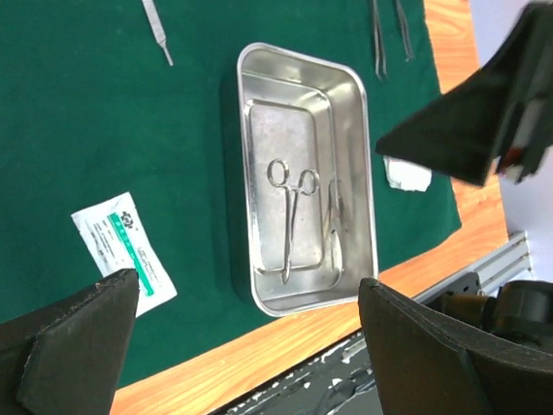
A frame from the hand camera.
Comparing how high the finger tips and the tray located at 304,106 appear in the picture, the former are lower.
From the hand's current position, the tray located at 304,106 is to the right.
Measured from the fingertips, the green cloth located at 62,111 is 0.217 m away.
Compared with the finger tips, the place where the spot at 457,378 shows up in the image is lower.
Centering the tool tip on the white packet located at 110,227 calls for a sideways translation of 0.108 m to the left.
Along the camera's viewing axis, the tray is 0.408 m out.
